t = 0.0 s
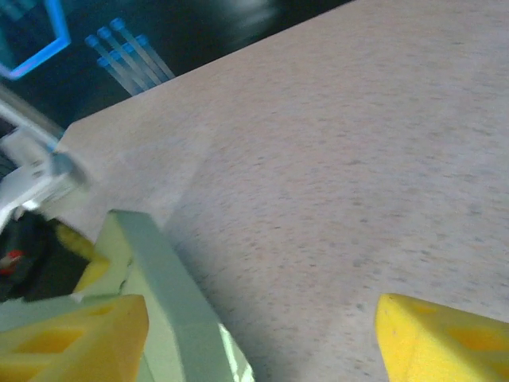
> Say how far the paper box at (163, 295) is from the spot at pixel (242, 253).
Roughly 94 millimeters.
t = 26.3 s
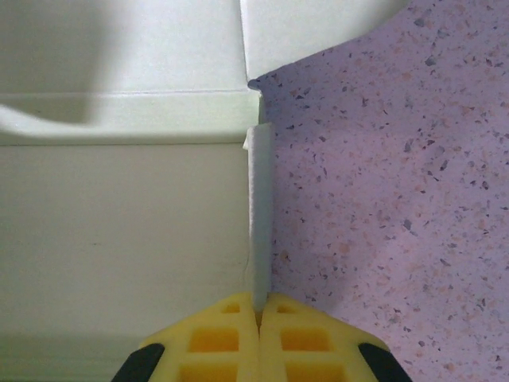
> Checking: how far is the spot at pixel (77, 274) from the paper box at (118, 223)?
Roughly 28 millimeters in a straight line.
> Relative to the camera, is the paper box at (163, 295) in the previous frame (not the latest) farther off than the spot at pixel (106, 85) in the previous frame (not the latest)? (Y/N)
N
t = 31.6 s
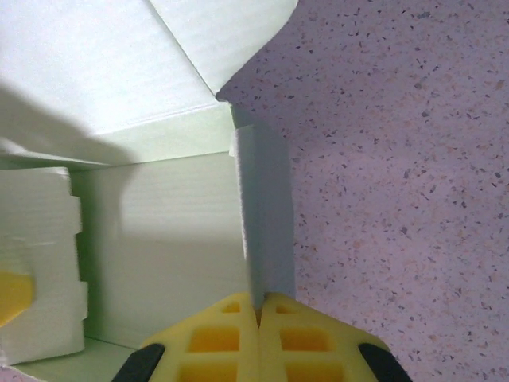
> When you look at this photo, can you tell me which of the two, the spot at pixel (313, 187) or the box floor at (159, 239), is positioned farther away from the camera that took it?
That's the spot at pixel (313, 187).
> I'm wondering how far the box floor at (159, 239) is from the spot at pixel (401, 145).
142 millimeters or so.
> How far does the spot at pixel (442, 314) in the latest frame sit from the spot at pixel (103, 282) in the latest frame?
It comes to 183 millimeters.
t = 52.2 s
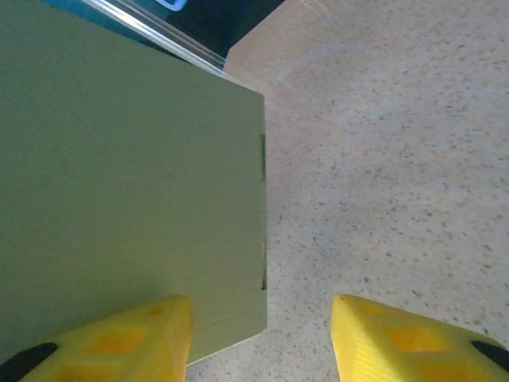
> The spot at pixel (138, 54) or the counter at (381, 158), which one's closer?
The spot at pixel (138, 54) is nearer the lens.
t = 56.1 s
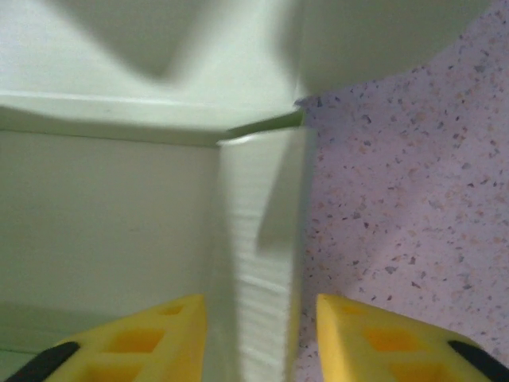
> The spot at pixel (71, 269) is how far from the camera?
It's 140 millimeters away.
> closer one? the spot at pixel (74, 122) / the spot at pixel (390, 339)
I'd say the spot at pixel (390, 339).
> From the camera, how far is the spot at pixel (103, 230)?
About 141 millimeters.
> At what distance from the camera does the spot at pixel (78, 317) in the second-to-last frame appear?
80 millimeters or so.
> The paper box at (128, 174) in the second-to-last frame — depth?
About 88 millimeters.
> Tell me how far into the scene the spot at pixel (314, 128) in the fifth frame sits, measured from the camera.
About 135 millimeters from the camera.
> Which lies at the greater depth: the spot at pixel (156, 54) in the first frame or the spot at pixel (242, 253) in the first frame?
The spot at pixel (156, 54) in the first frame, it's more distant.
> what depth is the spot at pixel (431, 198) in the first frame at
234 millimeters from the camera.
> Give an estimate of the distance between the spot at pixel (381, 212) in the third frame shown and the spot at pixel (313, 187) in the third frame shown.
41 millimeters
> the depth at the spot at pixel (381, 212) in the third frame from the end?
It's about 175 millimeters away.
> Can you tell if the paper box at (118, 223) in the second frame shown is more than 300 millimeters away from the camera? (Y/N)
N
